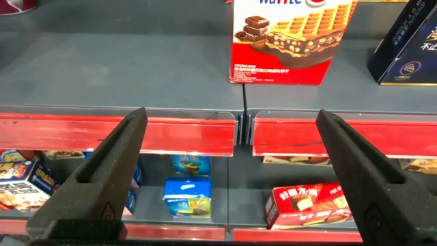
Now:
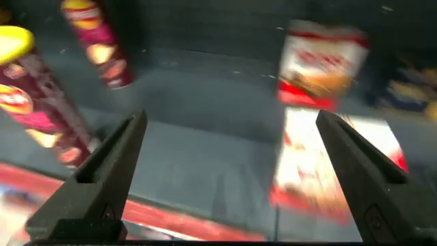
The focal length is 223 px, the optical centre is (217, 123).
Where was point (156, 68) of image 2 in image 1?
out of view
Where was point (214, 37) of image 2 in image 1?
out of view
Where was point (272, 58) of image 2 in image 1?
out of view
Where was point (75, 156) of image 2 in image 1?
out of view
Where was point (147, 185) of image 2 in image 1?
[59, 93]
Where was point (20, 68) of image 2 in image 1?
out of view
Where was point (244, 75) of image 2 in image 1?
out of view
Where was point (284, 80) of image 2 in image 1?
out of view
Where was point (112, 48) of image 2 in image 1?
out of view
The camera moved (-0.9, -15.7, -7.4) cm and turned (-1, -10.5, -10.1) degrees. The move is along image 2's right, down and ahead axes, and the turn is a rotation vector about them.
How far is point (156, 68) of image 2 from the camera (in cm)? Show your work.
In image 1: out of view, so can't triangulate
Estimated depth ≈ 50.6 cm
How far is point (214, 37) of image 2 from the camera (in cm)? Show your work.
In image 1: out of view, so can't triangulate
Estimated depth ≈ 45.0 cm
